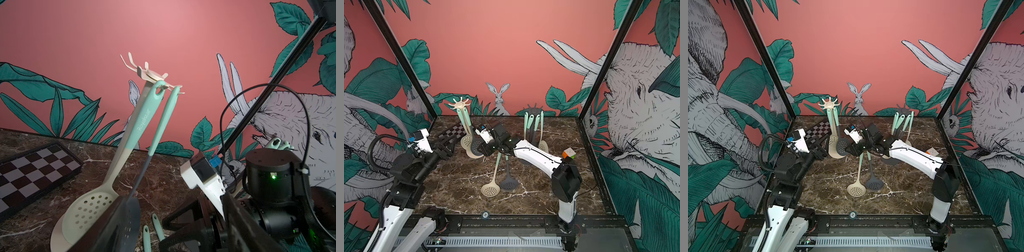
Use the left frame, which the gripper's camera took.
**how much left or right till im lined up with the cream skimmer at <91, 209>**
6.2in left

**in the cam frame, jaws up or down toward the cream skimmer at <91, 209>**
down

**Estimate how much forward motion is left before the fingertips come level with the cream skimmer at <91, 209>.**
approx. 4.4in

